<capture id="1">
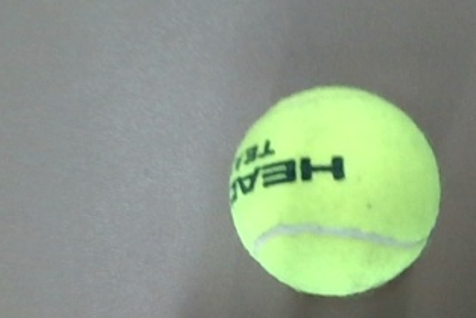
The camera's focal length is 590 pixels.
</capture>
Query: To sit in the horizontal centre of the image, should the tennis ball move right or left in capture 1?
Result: left
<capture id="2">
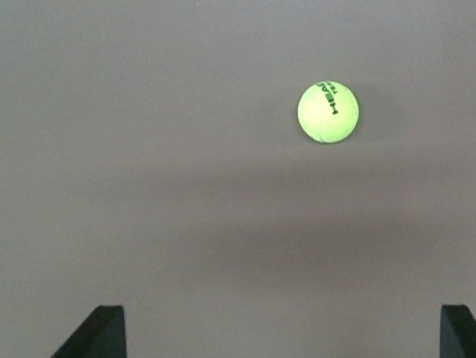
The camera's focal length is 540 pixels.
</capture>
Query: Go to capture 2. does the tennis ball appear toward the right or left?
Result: right
